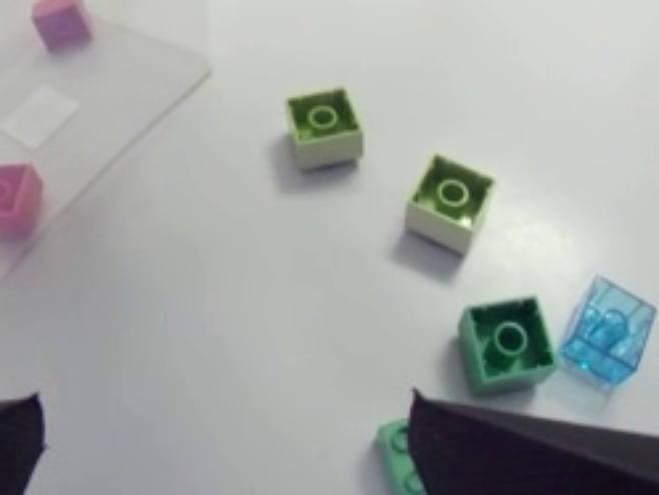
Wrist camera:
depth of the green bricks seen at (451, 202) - 10 in.
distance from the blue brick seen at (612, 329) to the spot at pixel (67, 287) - 10 in.
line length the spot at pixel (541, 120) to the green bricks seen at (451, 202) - 4 in.
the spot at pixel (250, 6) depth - 14 in.
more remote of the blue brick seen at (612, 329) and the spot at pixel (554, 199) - The spot at pixel (554, 199).
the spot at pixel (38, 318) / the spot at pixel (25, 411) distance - 7 in.
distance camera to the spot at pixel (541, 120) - 12 in.
